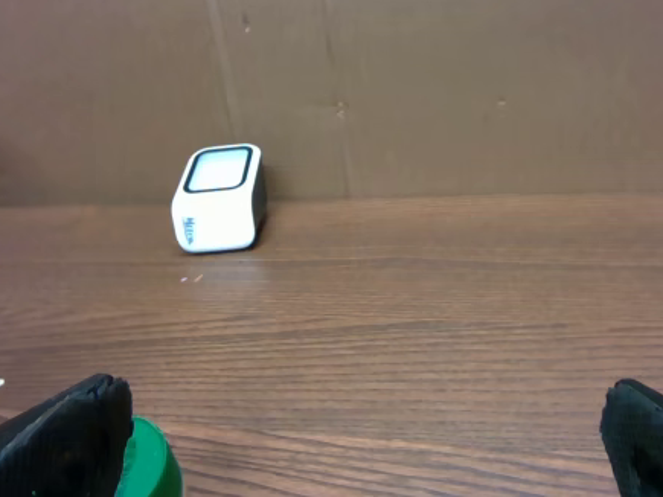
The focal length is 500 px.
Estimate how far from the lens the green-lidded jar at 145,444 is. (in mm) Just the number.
216
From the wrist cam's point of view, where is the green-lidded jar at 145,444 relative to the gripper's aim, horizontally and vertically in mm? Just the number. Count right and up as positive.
(-99, -108)
